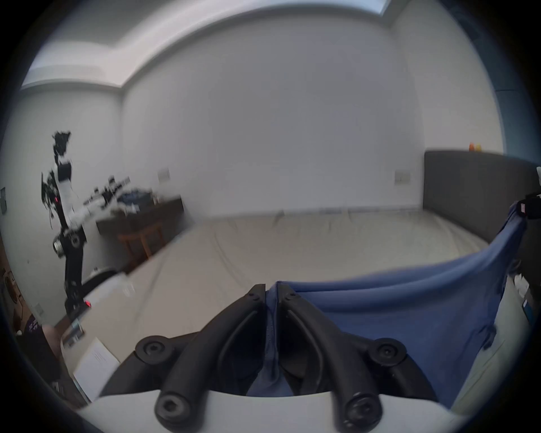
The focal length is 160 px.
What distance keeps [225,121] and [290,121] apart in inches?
20.36

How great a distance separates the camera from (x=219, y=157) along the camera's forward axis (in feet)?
4.02

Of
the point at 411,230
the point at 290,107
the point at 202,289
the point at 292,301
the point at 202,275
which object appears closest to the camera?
the point at 292,301

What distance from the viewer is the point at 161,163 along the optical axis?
1331mm

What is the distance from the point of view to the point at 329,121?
1002 mm

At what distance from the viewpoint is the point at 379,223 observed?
2.779ft

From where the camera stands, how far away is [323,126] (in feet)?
3.36

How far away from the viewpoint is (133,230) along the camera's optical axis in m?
0.91

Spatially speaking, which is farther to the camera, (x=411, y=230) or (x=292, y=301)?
(x=411, y=230)

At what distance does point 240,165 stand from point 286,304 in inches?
49.34

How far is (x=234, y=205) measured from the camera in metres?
1.34

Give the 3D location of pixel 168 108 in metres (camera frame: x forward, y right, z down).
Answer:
(1.119, -0.997, -1.057)

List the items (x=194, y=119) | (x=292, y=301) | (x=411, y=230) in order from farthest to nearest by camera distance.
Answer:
(x=194, y=119), (x=411, y=230), (x=292, y=301)

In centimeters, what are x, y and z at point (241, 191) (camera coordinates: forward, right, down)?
(129.3, -23.7, -21.1)

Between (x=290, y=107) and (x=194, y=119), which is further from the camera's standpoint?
(x=194, y=119)

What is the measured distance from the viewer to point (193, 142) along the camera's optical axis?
1211 millimetres

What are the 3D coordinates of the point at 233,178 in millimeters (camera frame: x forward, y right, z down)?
(1268, -303, -314)

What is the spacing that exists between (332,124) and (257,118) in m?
0.56

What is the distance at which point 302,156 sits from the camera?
1124mm

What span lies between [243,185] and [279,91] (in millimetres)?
816

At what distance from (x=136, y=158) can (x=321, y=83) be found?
202.7 centimetres

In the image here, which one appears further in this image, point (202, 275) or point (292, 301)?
point (202, 275)

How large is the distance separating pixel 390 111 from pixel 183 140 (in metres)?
1.79
